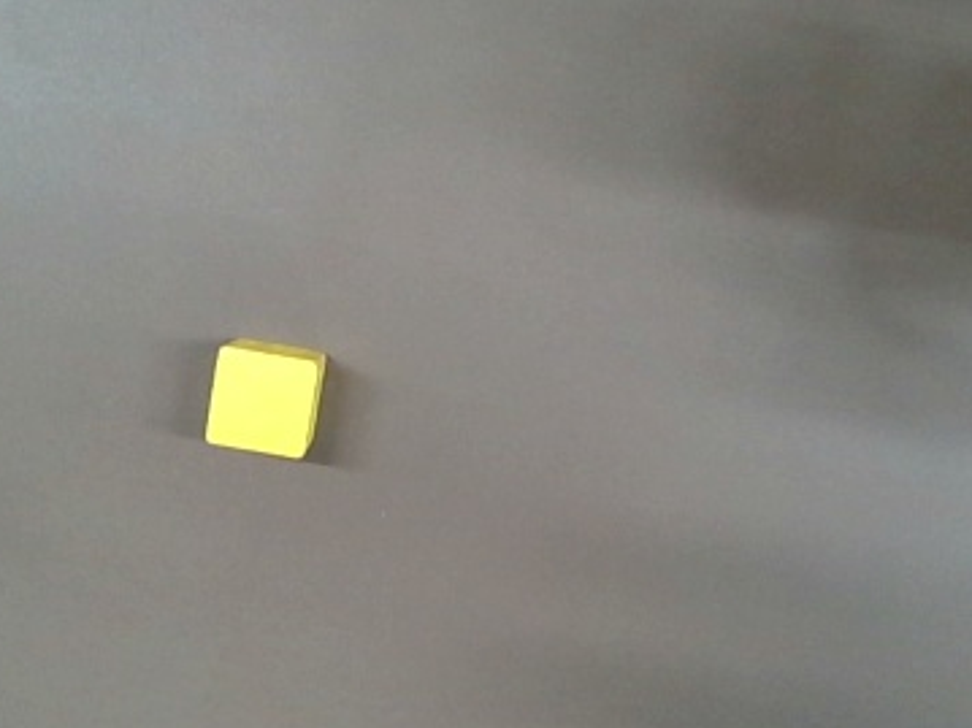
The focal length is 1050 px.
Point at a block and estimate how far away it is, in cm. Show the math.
Position in the image: (266, 401)
Endpoints: (208, 390), (323, 407)
Size in the image = √((323 − 208)² + (407 − 390)²) = 116 px
Physical size ≈ 5.7 cm
Depth = focal length × physical size ÷ size in the image = 1050 × 5.7 ÷ 116 = 51.6 cm
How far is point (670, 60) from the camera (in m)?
0.536
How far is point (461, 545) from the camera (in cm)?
57.3
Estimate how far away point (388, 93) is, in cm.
54.1
